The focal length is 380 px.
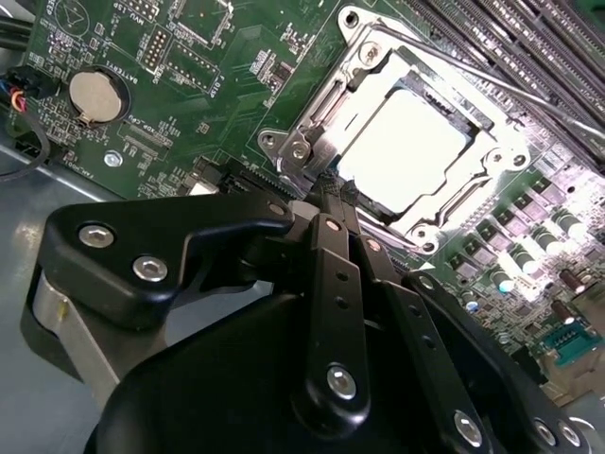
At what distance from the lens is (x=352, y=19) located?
13.8 centimetres

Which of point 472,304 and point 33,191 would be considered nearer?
point 33,191

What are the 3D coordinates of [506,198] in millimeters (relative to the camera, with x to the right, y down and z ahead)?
(95, -13, 173)

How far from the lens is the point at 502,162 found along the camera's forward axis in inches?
6.18

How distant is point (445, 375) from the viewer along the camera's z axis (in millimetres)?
75

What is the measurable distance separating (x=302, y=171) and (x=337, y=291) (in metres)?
0.085

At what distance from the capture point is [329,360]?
0.215 ft

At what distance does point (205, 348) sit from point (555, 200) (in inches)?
6.56

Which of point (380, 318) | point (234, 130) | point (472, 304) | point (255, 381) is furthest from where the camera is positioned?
point (472, 304)

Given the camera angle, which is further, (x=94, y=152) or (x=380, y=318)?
(x=94, y=152)

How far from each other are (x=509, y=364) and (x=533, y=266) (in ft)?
0.354

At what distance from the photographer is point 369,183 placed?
16.1cm

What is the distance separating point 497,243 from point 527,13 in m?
0.096

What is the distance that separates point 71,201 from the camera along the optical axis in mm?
161

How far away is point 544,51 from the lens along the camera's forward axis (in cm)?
13.9

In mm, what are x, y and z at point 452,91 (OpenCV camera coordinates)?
(59, -53, 147)

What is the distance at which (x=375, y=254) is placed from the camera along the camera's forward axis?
118 millimetres

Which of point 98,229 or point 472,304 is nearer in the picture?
point 98,229

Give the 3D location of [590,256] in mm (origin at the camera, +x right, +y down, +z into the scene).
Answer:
(147, 16, 188)

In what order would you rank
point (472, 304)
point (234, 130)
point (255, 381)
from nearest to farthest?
point (255, 381), point (234, 130), point (472, 304)

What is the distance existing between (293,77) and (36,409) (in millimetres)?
262

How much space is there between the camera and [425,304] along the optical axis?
10.8 cm

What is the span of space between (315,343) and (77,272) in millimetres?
45
